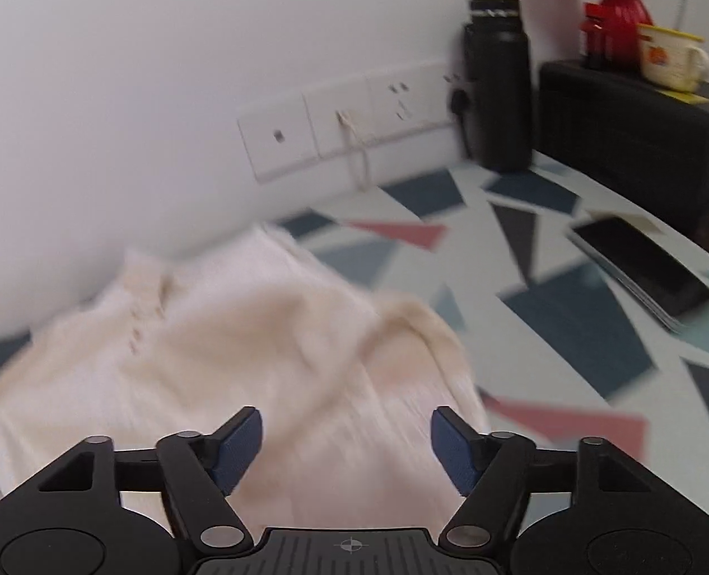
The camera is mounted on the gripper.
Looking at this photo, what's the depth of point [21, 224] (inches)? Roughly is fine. Depth: 17 inches.
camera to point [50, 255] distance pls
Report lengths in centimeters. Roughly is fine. It's roughly 46 centimeters from the lens.
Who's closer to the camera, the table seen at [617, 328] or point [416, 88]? The table seen at [617, 328], by the look of it.
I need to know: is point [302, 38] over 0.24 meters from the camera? yes
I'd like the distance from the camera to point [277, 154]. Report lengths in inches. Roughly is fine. 20 inches, roughly.
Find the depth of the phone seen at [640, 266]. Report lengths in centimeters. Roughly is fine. The camera is 33 centimeters from the phone seen at [640, 266].
